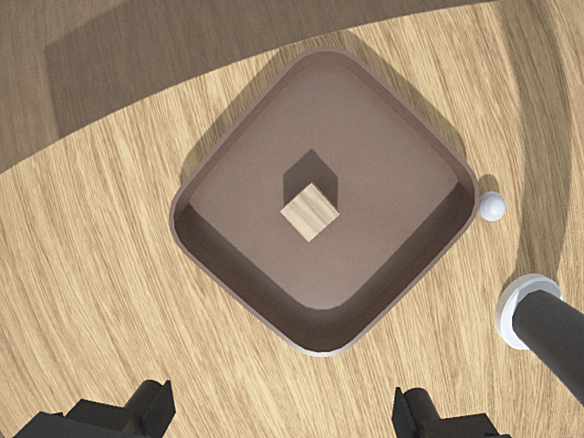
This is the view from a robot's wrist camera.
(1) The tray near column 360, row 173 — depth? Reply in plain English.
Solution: Relative to the camera, the tray near column 360, row 173 sits at a depth of 14.2 inches.
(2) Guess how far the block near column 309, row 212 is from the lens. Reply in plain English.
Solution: Relative to the camera, the block near column 309, row 212 sits at a depth of 13.0 inches.
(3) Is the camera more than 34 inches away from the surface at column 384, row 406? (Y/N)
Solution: N
